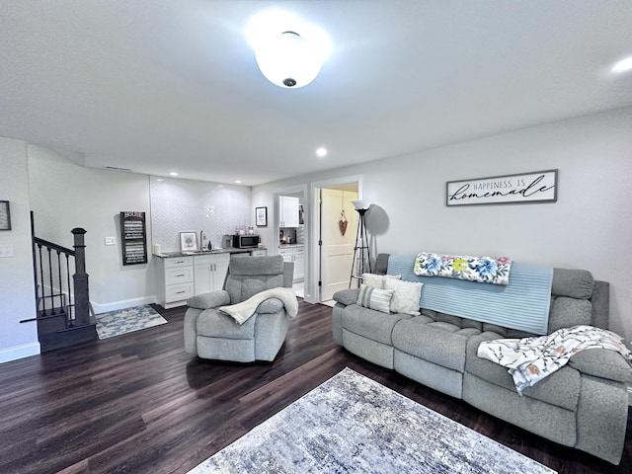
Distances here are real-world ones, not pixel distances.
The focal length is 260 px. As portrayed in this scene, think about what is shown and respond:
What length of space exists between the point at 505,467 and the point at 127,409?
260cm

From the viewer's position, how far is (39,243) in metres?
3.17

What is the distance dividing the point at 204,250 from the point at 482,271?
4739 mm

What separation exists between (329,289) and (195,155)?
3.12 metres

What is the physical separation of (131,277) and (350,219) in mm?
4108

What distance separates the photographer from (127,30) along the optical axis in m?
1.23

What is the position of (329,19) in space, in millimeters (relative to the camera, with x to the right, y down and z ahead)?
(60, -974, 1171)

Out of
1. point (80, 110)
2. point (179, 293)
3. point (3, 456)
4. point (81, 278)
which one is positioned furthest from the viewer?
point (179, 293)

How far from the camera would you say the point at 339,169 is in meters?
4.20

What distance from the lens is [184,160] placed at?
367 cm

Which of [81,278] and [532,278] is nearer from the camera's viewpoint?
[532,278]

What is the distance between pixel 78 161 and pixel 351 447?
4.76 metres

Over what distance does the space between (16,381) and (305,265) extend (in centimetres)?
362

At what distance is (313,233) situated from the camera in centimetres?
462

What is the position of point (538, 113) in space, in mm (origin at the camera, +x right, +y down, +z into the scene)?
(1854, -1032, 2180)

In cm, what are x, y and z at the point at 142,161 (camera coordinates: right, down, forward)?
(-246, -107, 372)

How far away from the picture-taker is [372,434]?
1.77 metres

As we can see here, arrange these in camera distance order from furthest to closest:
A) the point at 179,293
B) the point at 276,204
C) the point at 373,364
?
the point at 276,204
the point at 179,293
the point at 373,364

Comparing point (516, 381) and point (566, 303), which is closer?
point (516, 381)

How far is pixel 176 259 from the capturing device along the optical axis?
4543 millimetres

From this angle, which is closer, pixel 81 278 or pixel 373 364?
pixel 373 364

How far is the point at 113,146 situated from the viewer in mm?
3037

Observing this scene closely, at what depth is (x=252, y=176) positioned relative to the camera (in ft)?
15.9
